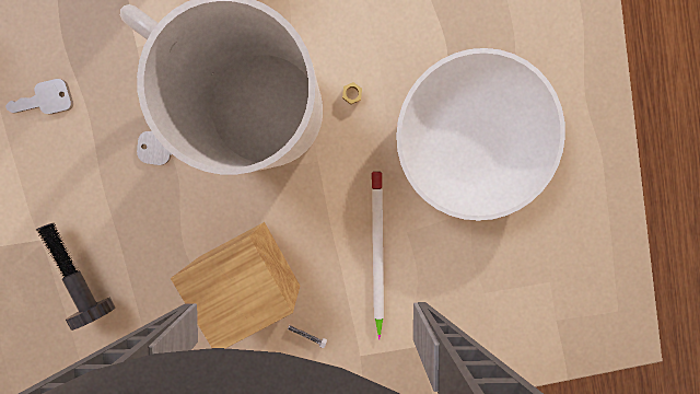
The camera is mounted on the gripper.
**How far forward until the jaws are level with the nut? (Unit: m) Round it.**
Approx. 0.15 meters.

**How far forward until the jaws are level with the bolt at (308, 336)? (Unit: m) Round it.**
Approx. 0.16 meters.

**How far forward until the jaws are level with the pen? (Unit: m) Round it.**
Approx. 0.15 meters.

